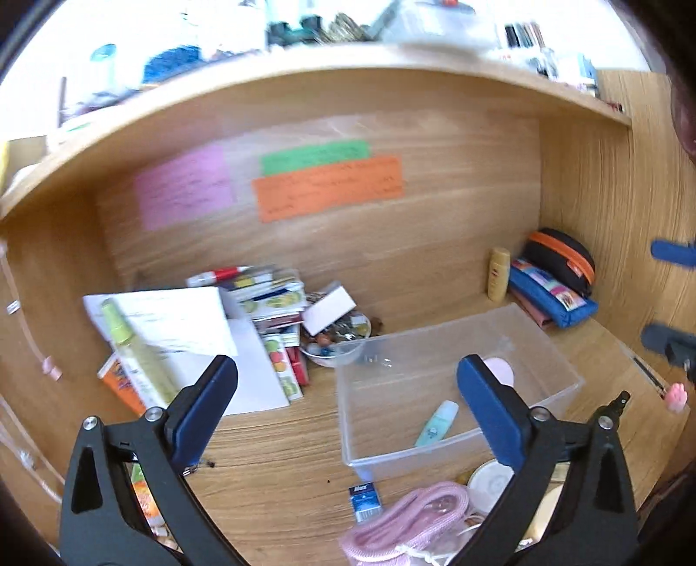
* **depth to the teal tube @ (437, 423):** 25.7 cm.
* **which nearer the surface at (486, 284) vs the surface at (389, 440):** The surface at (389, 440).
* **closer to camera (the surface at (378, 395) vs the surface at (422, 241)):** The surface at (378, 395).
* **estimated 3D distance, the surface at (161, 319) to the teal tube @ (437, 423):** 30.7 cm.
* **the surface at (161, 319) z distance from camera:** 20.7 cm.
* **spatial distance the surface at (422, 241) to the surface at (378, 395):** 24.5 cm.
